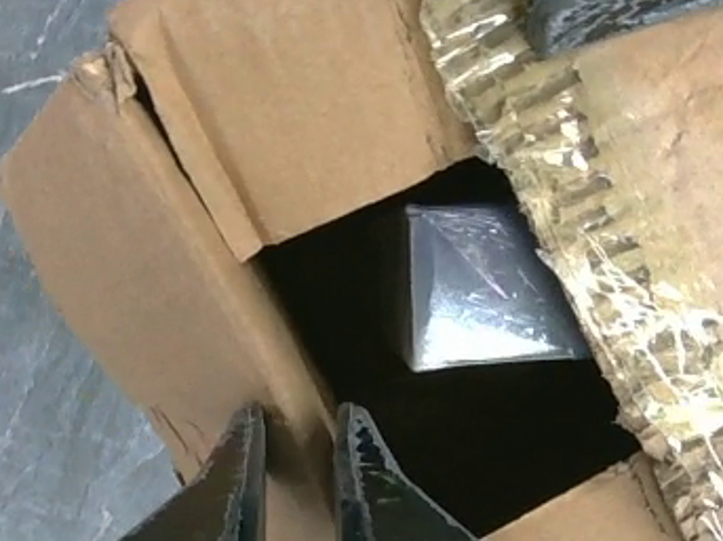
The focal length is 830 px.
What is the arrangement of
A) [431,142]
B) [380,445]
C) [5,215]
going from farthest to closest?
[5,215], [431,142], [380,445]

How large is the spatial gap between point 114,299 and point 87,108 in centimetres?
3.7

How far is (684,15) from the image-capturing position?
14.5 cm

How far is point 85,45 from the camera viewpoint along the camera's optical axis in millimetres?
344

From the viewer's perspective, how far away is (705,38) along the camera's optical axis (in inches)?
5.72

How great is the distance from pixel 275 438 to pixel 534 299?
0.06 metres

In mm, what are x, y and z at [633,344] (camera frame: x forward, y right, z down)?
(147, 47, 13)

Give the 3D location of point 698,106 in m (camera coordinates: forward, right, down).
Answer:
(0.145, 0.057, -0.028)

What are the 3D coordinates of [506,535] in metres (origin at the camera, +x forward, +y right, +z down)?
(0.153, 0.027, 0.050)

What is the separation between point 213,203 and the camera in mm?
138

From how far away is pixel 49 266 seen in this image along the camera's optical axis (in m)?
0.17

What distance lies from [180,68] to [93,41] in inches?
9.16

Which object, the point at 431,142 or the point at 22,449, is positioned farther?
the point at 22,449

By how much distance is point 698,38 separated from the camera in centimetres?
14.5

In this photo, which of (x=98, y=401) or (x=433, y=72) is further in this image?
(x=98, y=401)

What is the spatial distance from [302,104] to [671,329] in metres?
0.07

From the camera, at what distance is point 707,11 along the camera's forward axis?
0.476 feet

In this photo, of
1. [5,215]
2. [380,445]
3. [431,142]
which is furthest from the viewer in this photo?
[5,215]

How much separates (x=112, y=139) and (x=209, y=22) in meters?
0.03

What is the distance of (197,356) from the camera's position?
0.481 ft

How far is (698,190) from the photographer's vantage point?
5.75 inches

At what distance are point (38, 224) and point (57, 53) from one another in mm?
209

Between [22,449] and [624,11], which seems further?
[22,449]
